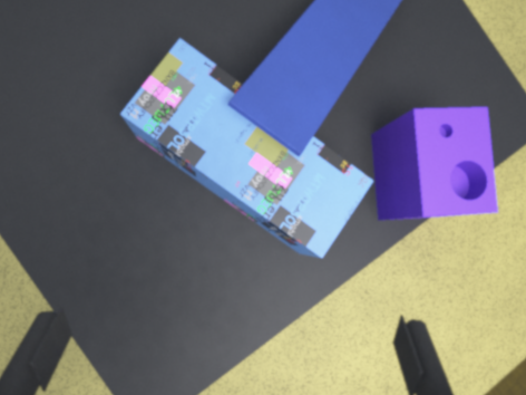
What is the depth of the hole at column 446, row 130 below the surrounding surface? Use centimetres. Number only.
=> 0.7
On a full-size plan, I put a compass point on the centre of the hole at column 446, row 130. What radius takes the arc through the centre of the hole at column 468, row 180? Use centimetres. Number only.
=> 3.3
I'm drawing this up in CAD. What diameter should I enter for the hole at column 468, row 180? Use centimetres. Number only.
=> 2.4
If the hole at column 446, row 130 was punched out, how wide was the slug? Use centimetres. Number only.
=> 0.9
